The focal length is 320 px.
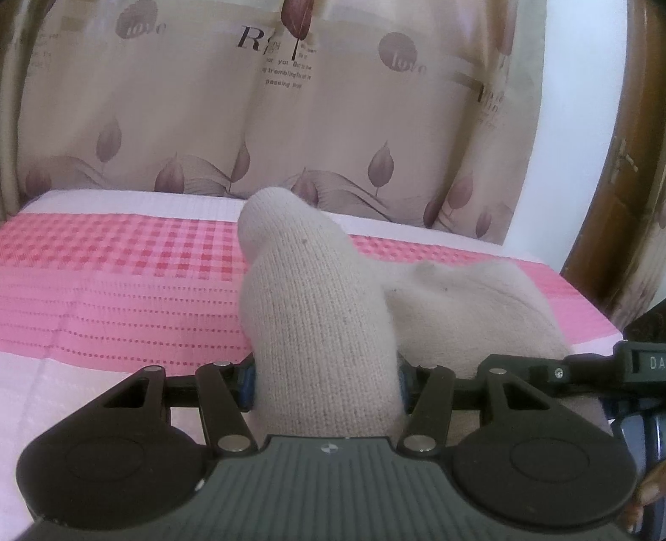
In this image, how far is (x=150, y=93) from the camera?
0.372m

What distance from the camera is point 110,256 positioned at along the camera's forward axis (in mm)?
299

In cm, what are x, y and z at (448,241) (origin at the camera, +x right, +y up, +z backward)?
(23.7, 6.1, -62.3)

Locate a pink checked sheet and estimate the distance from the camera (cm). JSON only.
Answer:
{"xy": [119, 269], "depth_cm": 28.5}

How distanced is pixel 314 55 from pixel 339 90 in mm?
75

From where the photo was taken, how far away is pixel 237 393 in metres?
0.094

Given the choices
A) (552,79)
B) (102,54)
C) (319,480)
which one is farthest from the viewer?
(552,79)

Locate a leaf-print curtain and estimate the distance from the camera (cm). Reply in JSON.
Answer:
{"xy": [247, 120], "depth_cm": 43.9}

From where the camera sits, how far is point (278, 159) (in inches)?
19.46

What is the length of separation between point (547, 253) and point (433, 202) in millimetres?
522

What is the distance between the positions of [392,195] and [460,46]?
0.334 m

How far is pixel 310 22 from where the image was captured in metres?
0.367

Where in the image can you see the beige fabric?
[467, 299]

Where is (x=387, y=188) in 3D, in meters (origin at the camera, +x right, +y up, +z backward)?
(0.105, 0.157, -0.591)

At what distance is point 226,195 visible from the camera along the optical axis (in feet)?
1.630

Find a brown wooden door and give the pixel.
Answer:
(620, 204)

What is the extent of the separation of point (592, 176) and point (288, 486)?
1138mm

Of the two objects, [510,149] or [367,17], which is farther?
[510,149]

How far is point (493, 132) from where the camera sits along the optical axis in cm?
51.8

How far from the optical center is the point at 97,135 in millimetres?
374

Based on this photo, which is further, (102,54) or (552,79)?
(552,79)

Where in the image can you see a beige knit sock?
[314, 299]
